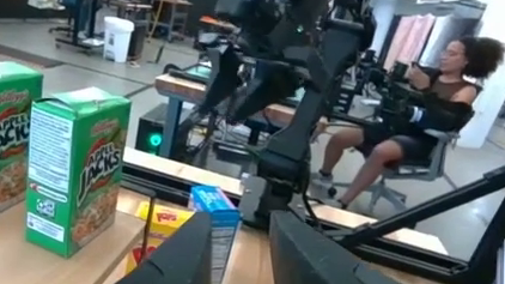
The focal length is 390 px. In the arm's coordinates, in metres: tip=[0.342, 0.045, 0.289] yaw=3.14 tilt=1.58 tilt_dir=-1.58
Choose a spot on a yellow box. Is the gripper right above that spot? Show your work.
Yellow box: pixel (169, 218)
Spot straight below the gripper: below the image
Error right in the image ≈ -0.025 m
Error up in the image ≈ 0.297 m
Image right, in the arm's axes = (cos(yaw), sin(yaw)) = (cos(3.14), sin(3.14)) = (-1.000, 0.002)
Image up, in the arm's axes = (-sin(yaw), cos(yaw)) = (-0.002, -1.000)
Move = error right · image right + error up · image up = -0.025 · (-1.000, 0.002) + 0.297 · (-0.002, -1.000) = (0.024, -0.297) m
Target = tip + move = (0.342, 0.045) + (0.024, -0.297) = (0.366, -0.252) m
Distance to move = √(0.024² + (-0.297)²) = 0.298 m
Lined up (within 0.02 m)? 0.298 ≥ 0.02, so no
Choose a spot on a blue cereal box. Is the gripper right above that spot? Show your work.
Blue cereal box: pixel (210, 200)
Spot straight below the gripper: below the image
Error right in the image ≈ 0.021 m
Error up in the image ≈ 0.359 m
Image right, in the arm's axes = (cos(yaw), sin(yaw)) = (cos(3.14), sin(3.14)) = (-1.000, 0.002)
Image up, in the arm's axes = (-sin(yaw), cos(yaw)) = (-0.002, -1.000)
Move = error right · image right + error up · image up = 0.021 · (-1.000, 0.002) + 0.359 · (-0.002, -1.000) = (-0.022, -0.359) m
Target = tip + move = (0.342, 0.045) + (-0.022, -0.359) = (0.320, -0.314) m
Distance to move = √((-0.022)² + (-0.359)²) = 0.360 m
Lined up (within 0.02 m)? 0.360 ≥ 0.02, so no
